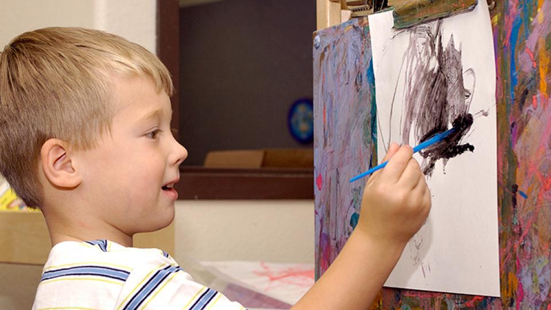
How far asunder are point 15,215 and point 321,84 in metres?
0.67

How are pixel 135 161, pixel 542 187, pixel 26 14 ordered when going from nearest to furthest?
1. pixel 542 187
2. pixel 135 161
3. pixel 26 14

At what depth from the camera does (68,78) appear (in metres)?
0.83

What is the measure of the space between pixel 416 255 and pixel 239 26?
4899 mm

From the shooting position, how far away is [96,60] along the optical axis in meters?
0.84

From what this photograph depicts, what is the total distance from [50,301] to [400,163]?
0.42 m

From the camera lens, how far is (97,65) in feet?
2.73

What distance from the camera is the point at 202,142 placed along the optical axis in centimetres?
565

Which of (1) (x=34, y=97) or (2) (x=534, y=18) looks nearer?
(2) (x=534, y=18)

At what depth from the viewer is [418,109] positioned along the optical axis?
0.87m

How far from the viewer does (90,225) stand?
0.83 m

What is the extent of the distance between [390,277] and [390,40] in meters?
0.32

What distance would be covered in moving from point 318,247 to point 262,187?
0.84 meters

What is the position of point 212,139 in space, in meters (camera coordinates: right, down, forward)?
(-0.54, -0.13, 5.62)

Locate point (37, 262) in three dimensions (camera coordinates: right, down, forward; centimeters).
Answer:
(-46, 21, 128)

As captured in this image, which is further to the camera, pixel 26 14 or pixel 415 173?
pixel 26 14

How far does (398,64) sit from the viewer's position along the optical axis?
35.4 inches

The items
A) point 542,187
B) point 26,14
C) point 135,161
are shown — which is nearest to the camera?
point 542,187

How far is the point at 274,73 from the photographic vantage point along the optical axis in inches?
219

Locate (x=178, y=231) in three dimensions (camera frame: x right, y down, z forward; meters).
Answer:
(-0.25, 0.20, 1.73)

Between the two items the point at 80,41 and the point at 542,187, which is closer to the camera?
the point at 542,187

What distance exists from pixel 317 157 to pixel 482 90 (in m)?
0.33

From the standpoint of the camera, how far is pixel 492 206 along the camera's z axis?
2.47ft
